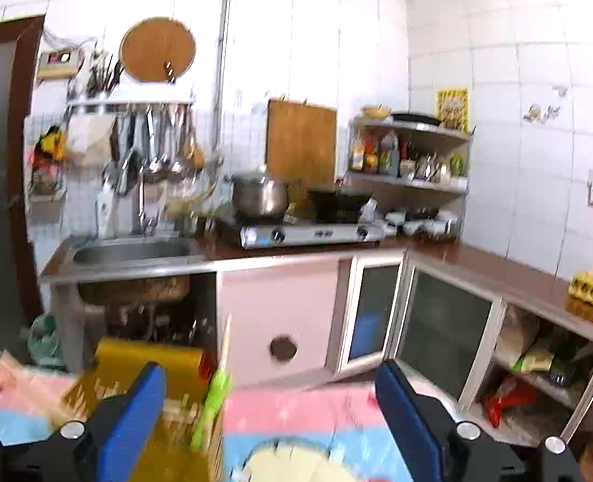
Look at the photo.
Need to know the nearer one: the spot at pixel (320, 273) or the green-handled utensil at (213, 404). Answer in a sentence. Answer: The spot at pixel (320, 273) and the green-handled utensil at (213, 404) differ in depth, and the closer of them is the green-handled utensil at (213, 404).
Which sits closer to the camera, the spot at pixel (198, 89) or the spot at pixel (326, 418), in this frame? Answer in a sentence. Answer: Of the spot at pixel (326, 418) and the spot at pixel (198, 89), the one nearer the lens is the spot at pixel (326, 418).
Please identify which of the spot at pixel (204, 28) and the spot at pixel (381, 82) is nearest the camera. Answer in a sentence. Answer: Of the two, the spot at pixel (204, 28) and the spot at pixel (381, 82), the one nearest the camera is the spot at pixel (204, 28).
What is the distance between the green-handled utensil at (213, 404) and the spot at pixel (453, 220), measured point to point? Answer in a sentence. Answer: The Euclidean distance from the green-handled utensil at (213, 404) to the spot at pixel (453, 220) measures 1.85m.
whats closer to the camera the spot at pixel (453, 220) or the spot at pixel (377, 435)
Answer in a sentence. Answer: Of the spot at pixel (453, 220) and the spot at pixel (377, 435), nearest the camera position is the spot at pixel (377, 435).
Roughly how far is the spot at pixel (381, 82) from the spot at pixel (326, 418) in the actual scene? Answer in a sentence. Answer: Between the spot at pixel (381, 82) and the spot at pixel (326, 418), the distance is 2.12m.
